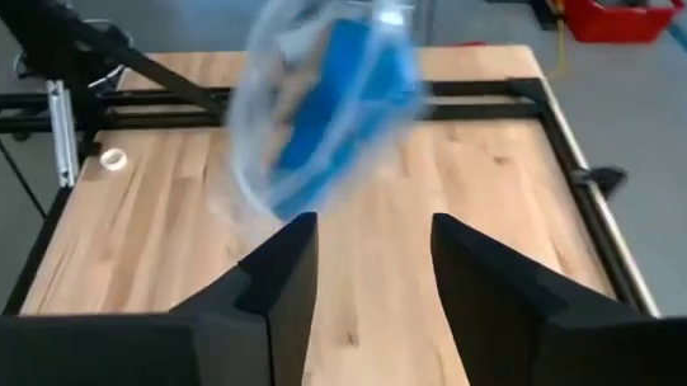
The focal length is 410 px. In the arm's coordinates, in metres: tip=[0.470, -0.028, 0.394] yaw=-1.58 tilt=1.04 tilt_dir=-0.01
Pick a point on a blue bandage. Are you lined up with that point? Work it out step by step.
Blue bandage: at (338, 94)
Going straight down, the gripper lands: below the picture
Gap right in the picture ≈ -0.012 m
Gap up in the picture ≈ 0.071 m
Picture right, in the arm's axes = (cos(yaw), sin(yaw)) = (cos(-1.58), sin(-1.58)) = (-0.009, -1.000)
Picture up, in the arm's axes = (-sin(yaw), cos(yaw)) = (1.000, -0.009)
Move = gap right × picture right + gap up × picture up = -0.012 × (-0.009, -1.000) + 0.071 × (1.000, -0.009) = (0.071, 0.011) m
New position = tip + move = (0.470, -0.028) + (0.071, 0.011) = (0.541, -0.017) m
Length of the move = √(0.071² + 0.011²) = 0.072 m
Lined up (within 0.02 m)? 0.072 ≥ 0.02, so no
